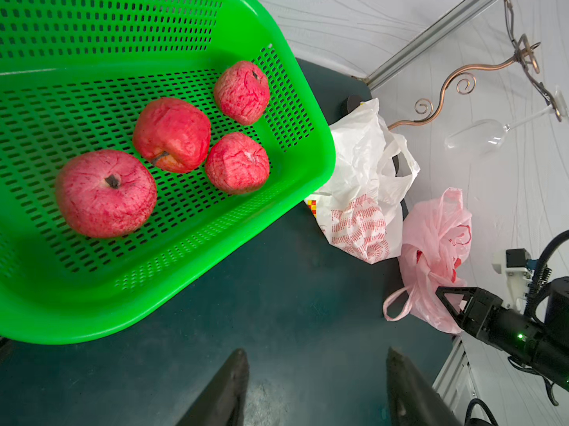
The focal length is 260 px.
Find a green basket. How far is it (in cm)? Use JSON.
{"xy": [60, 62], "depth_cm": 25.8}
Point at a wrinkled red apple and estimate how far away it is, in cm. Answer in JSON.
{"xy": [104, 182], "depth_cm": 21.4}
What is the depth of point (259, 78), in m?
0.36
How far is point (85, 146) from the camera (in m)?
0.26
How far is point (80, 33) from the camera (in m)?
0.25
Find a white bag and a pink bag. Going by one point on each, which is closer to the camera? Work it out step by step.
White bag: pixel (355, 205), depth: about 42.7 cm
Pink bag: pixel (438, 220), depth: about 51.0 cm
Depths: 42.7 < 51.0
Closer to the camera: white bag
